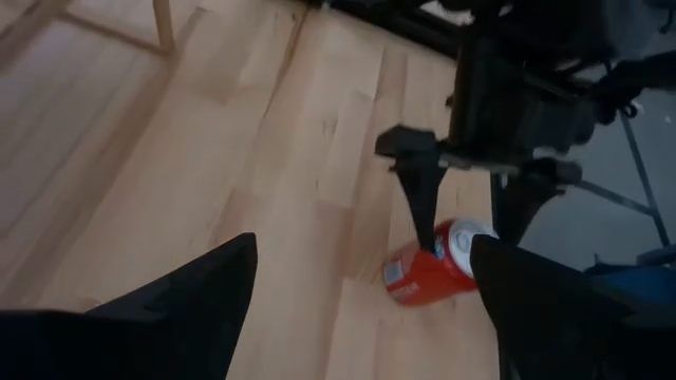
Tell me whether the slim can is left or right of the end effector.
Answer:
Easy: right.
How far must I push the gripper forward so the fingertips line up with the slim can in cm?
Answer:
16.5 centimeters forward.
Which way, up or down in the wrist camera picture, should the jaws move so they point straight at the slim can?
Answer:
Shift down, then it points at the slim can.
